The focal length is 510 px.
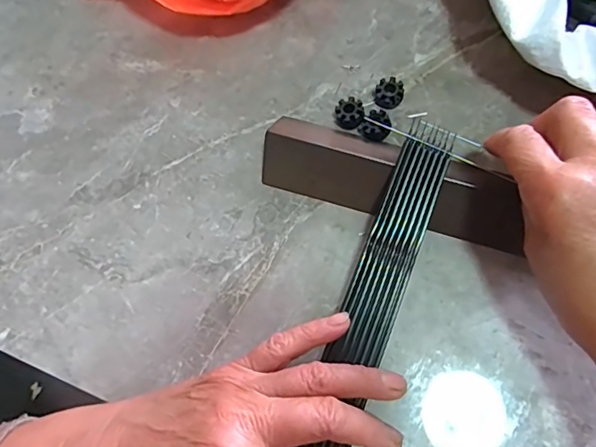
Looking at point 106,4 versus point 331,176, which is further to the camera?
point 106,4

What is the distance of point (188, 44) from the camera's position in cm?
37.6

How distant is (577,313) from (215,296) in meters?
0.202

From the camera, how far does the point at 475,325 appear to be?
29.4cm

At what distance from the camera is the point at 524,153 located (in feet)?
0.767

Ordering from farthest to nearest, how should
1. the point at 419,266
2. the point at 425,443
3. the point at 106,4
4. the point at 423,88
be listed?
1. the point at 106,4
2. the point at 423,88
3. the point at 419,266
4. the point at 425,443

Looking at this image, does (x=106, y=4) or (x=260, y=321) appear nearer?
(x=260, y=321)

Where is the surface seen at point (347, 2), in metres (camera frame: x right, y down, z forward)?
(0.037, -0.162, 0.369)

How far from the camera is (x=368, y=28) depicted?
36.1 cm

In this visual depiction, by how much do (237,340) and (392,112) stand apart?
0.179 metres

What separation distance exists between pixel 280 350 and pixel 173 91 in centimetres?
19.9

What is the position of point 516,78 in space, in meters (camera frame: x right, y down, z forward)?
(0.151, -0.100, 0.337)

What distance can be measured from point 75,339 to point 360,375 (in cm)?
17.6

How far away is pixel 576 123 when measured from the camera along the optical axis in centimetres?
23.2

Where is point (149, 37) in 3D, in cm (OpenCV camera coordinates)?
(-10.8, -13.6, 38.1)

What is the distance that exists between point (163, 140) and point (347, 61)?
0.138 meters

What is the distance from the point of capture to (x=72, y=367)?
0.316 m

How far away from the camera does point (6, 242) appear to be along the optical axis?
1.134 feet

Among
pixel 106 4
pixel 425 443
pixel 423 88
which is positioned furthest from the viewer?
pixel 106 4

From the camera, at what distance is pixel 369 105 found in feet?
1.112

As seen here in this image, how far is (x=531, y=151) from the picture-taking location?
23.3 centimetres

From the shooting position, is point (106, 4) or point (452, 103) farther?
point (106, 4)

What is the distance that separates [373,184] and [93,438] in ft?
0.677
